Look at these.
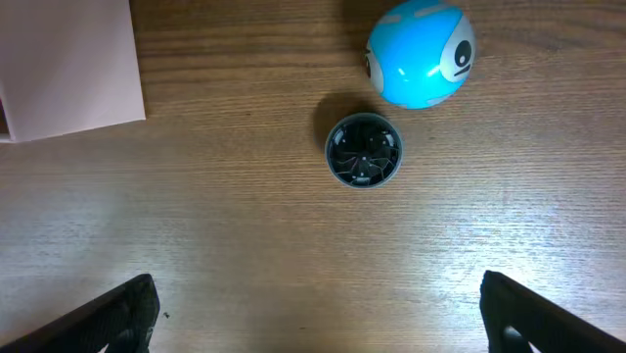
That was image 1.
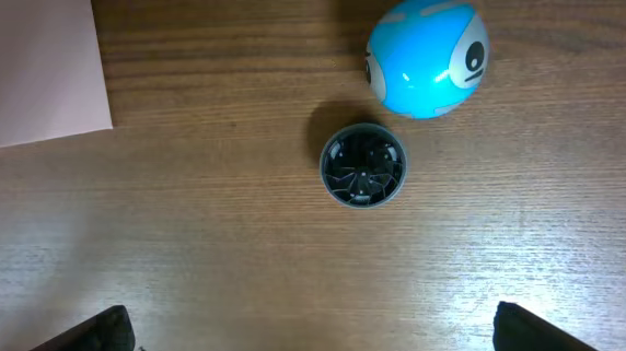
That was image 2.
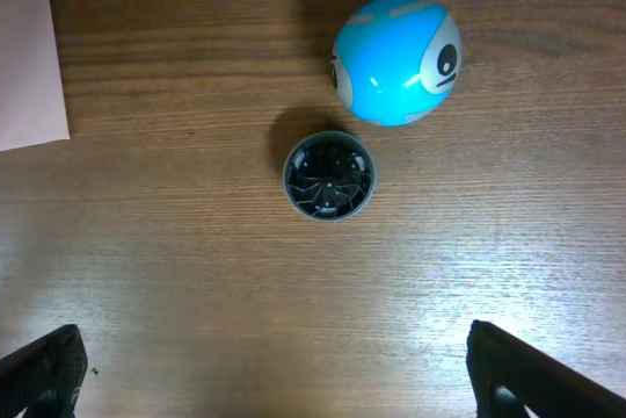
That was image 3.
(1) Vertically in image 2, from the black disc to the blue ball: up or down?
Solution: up
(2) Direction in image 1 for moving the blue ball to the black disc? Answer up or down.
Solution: down
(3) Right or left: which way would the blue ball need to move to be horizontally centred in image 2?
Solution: left
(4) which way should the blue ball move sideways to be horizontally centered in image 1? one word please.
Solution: left
